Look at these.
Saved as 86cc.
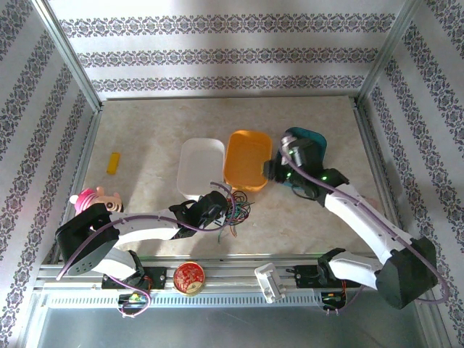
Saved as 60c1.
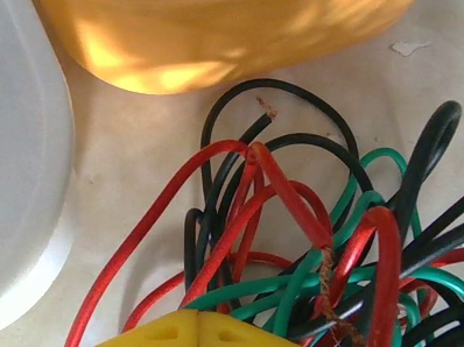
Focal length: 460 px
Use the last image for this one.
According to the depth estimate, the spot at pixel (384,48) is 18.8cm from the camera.
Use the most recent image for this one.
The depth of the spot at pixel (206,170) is 15.6cm.
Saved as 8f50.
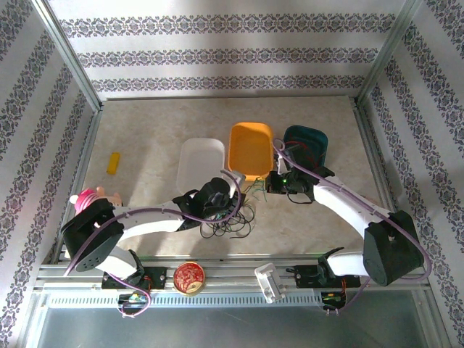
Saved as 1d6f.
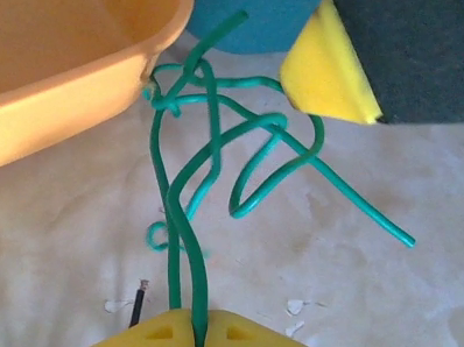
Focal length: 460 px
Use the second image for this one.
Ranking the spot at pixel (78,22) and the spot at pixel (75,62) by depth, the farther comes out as the spot at pixel (75,62).
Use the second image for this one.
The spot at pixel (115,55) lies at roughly 13.4cm from the camera.
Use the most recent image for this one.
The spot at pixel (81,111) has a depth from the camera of 18.4cm.
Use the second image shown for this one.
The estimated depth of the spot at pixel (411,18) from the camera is 19.5cm.
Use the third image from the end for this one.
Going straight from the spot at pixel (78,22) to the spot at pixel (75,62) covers 5.6cm.
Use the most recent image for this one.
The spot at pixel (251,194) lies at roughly 23.4cm from the camera.
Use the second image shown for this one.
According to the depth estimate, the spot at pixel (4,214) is 14.8cm from the camera.
